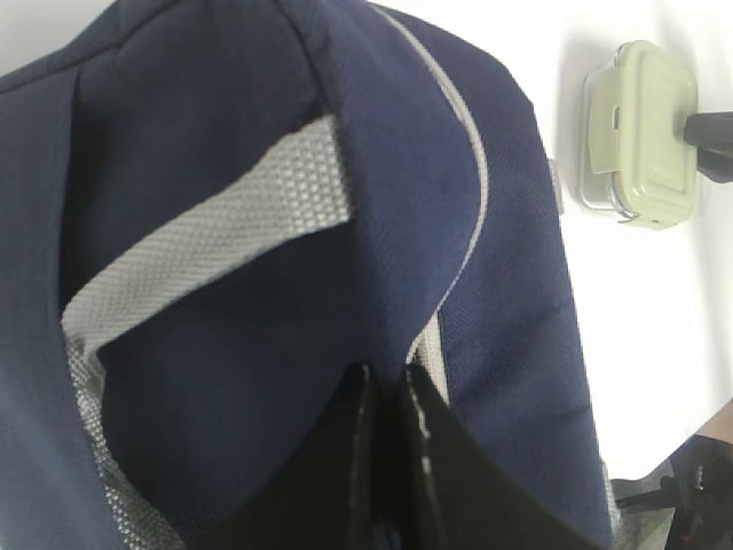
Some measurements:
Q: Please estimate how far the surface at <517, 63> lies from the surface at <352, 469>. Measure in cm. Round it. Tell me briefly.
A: The surface at <517, 63> and the surface at <352, 469> sit about 32cm from each other.
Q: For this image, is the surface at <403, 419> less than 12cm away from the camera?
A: yes
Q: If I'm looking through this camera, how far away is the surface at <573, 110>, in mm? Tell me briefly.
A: The range from the camera to the surface at <573, 110> is 376mm.
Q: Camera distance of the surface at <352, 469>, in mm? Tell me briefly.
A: The surface at <352, 469> appears at a camera distance of 78mm.
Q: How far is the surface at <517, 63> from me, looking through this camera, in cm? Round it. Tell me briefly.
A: Measured from the camera, the surface at <517, 63> is 35cm away.
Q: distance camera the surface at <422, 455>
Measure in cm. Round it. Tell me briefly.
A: From where the picture was taken, the surface at <422, 455> is about 8cm away.
